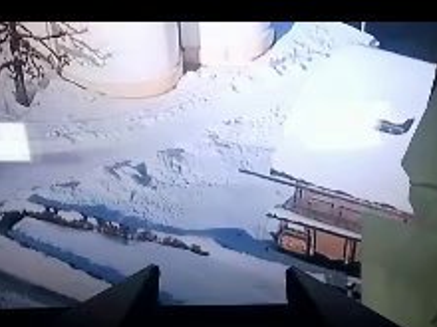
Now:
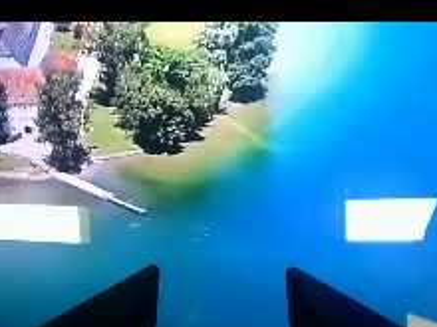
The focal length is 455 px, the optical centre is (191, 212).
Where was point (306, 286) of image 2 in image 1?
on the gripper
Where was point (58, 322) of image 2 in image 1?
on the gripper
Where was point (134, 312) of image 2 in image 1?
on the gripper
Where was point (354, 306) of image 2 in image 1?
on the gripper
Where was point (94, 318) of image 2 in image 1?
on the gripper
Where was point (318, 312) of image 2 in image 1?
on the gripper
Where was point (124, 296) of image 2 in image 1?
on the gripper
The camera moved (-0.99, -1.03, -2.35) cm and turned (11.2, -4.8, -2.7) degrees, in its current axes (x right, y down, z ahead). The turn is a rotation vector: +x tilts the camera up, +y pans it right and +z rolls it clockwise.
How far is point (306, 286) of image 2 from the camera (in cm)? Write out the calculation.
Match in image 1: it moves with the camera, so can't triangulate
Depth by eye ≈ 14.7 cm
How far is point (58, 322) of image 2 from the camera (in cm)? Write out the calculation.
Match in image 1: it moves with the camera, so can't triangulate
Depth by eye ≈ 11.8 cm
